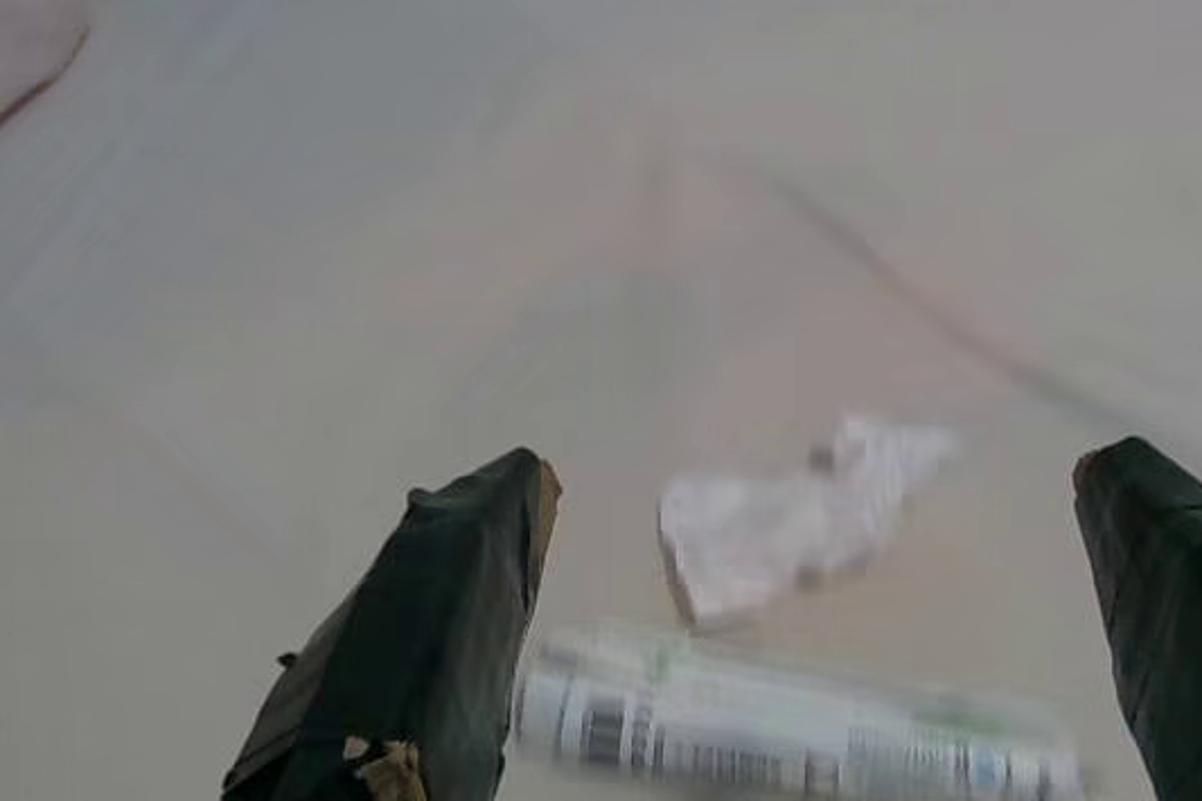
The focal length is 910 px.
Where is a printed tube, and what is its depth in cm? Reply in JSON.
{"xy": [790, 736], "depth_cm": 22.5}
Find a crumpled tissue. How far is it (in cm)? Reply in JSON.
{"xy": [797, 524], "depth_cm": 27.9}
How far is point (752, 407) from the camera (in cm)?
32.0
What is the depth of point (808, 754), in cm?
22.3
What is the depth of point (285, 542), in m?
0.275
